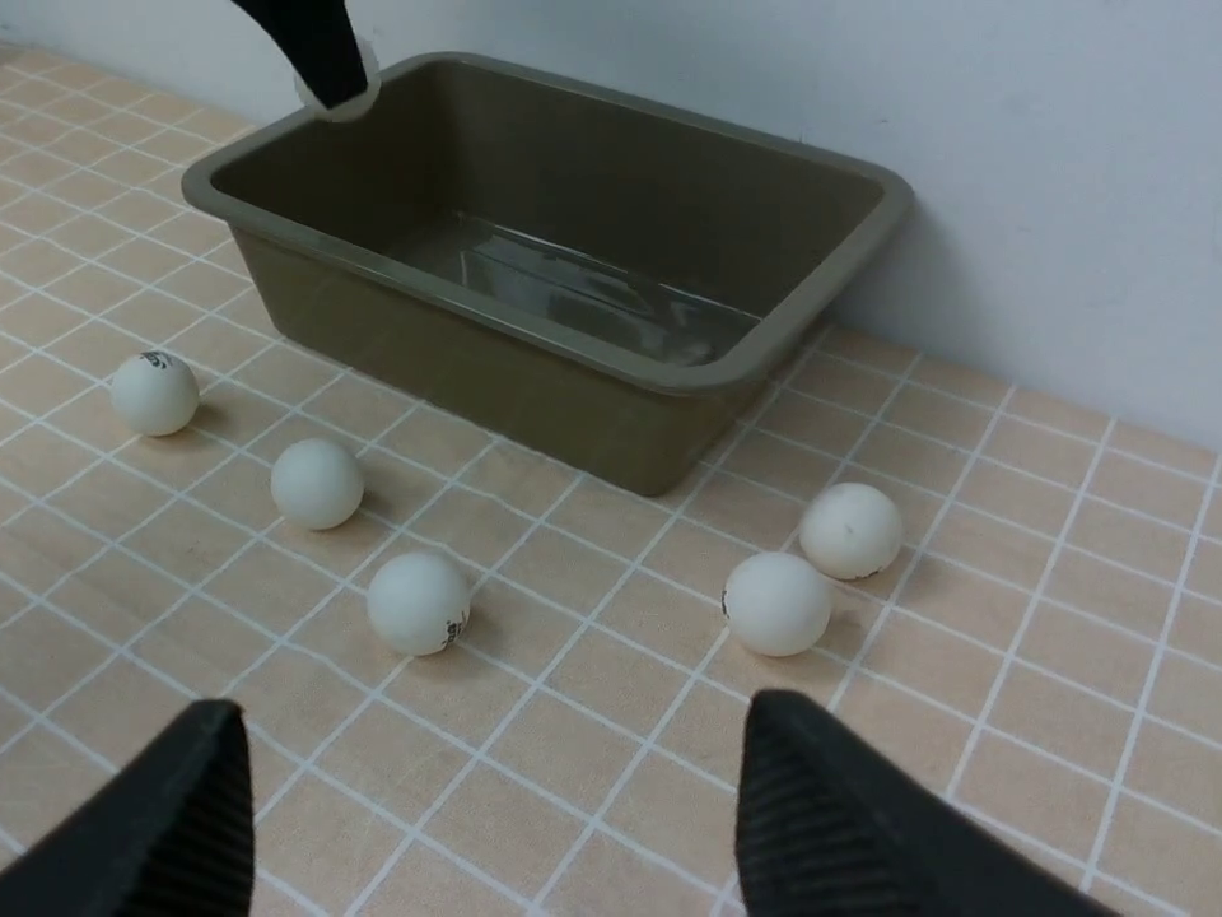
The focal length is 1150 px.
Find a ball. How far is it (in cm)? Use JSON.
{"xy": [419, 587], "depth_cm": 43.2}
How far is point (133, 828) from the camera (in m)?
0.088
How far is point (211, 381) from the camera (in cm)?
58.7
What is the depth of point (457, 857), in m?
0.385
